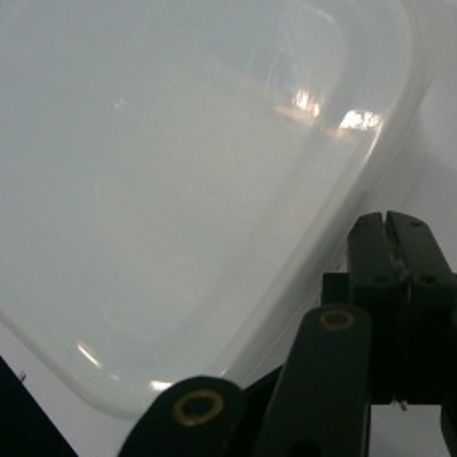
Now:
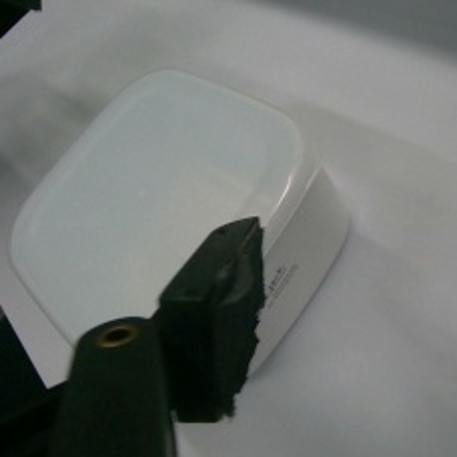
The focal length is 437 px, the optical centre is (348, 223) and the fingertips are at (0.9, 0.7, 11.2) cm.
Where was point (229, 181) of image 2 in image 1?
[266, 99]
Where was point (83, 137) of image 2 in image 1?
out of view
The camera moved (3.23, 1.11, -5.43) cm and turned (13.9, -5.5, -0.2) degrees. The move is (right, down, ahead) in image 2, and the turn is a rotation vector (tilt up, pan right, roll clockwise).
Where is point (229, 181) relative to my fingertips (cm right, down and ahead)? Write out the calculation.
In image 1: (266, 99)
Lens distortion: small
With the camera's turn undone = (266, 99) rotated by (-13.9, 5.5, 0.2) degrees = (311, 209)
Shift in x = 311 - 229 = 82 px
Pixels from centre = 311 - 348 = -37 px
Depth = (focal length * move right - pixels from centre * move ahead) / shift = (437 * 3.23 - (-37) * (-5.43)) / 82 = (1411.51 - 200.91) / 82 = 1210.6 / 82 = 14.8 cm
Right of the camera = (x - centre x) * depth / focal length = (229 - 348) * 14.8 / 437 = -4.0 cm
Down from the camera = (y - centre y) * depth / focal length = (181 - 223) * 14.8 / 437 = -1.4 cm
Offset = (right, down, depth) - fingertips = (-4.0, -1.4, 14.8) - (0.9, 0.7, 11.2) = (-4.9, -2.1, 3.6) cm
Would closing now pinch that exact spot? no
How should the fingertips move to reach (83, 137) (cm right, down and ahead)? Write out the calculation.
In image 1: out of view, so can't triangulate
Depth by eye: about 20.2 cm
Right of the camera: about -12.4 cm
Down from the camera: about -4.0 cm
Offset = (right, down, depth) - fingertips = (-12.4, -4.0, 20.2) - (0.9, 0.7, 11.2) = (-13.3, -4.7, 9.0) cm
Would closing now pinch that exact spot? no
